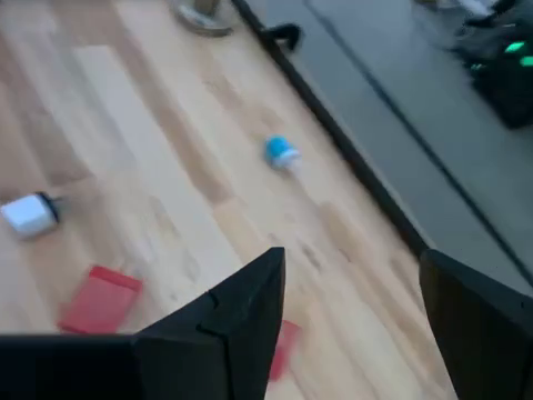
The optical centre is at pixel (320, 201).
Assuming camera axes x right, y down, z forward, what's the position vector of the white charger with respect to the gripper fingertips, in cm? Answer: (-27.2, -1.0, 21.0)
